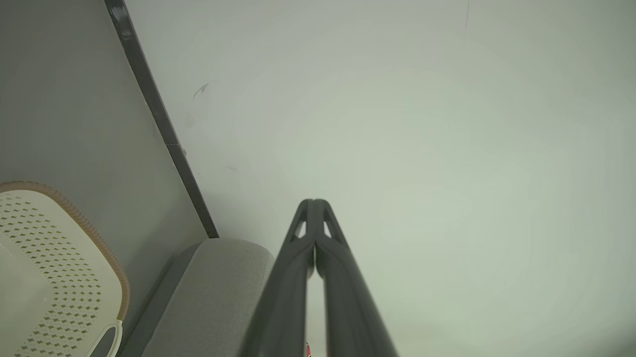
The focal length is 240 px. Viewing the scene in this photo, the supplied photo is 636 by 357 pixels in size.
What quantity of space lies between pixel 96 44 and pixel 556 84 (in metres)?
1.233

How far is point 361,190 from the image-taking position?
2.864ft

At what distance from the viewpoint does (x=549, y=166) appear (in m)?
0.790

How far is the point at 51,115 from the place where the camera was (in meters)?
0.460

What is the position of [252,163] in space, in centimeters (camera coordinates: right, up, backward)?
(-22.1, 8.7, -82.2)

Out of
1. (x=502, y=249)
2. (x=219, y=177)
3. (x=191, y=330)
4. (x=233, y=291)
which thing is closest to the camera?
(x=191, y=330)

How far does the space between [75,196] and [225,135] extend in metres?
0.400

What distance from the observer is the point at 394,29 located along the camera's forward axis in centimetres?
62.7

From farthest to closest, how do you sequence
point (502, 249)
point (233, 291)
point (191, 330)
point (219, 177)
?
point (502, 249)
point (219, 177)
point (233, 291)
point (191, 330)

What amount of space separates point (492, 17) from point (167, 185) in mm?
1105

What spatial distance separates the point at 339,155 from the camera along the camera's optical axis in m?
0.805

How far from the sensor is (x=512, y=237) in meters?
0.965

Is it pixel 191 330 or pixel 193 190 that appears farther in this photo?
pixel 193 190

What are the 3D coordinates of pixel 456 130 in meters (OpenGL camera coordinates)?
(0.437, 0.187, -0.755)

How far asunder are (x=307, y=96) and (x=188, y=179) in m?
0.507

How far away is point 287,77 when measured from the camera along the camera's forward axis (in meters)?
0.683

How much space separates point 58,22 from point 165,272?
0.725 meters

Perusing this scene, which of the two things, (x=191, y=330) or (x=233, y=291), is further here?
(x=233, y=291)

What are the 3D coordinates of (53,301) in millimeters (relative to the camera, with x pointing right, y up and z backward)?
(-416, -177, -354)

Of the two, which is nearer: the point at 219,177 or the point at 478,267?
the point at 219,177

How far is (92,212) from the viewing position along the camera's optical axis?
55.2 centimetres

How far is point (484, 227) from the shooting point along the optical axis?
3.051 feet

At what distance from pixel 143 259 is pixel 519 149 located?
123.4 centimetres
